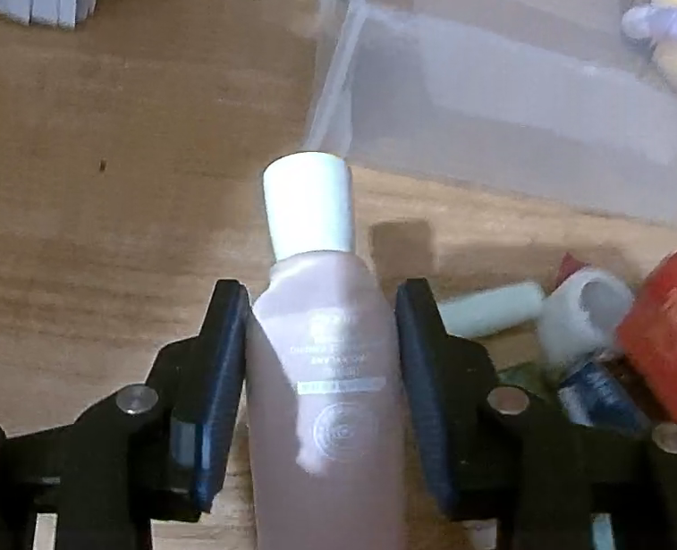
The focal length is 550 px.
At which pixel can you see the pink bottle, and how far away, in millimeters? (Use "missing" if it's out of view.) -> (329, 438), 103 mm
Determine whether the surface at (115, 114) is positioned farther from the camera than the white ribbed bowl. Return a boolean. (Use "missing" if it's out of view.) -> missing
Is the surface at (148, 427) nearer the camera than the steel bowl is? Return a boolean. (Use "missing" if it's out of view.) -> missing
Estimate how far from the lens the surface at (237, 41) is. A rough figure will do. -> about 261 mm
